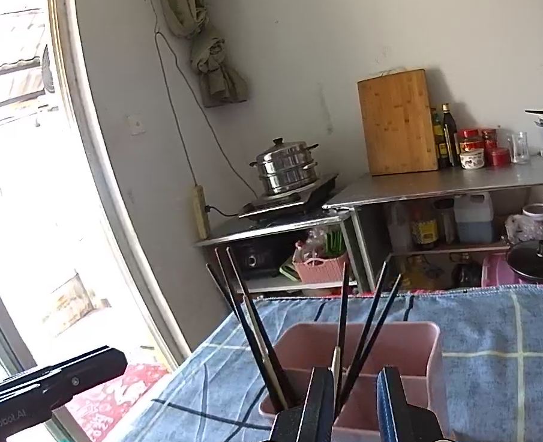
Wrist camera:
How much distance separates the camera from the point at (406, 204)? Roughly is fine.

146 cm

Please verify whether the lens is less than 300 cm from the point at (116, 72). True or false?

true

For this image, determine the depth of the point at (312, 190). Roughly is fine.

141 cm

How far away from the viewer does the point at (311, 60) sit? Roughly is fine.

162 cm

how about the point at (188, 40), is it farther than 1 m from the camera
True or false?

true

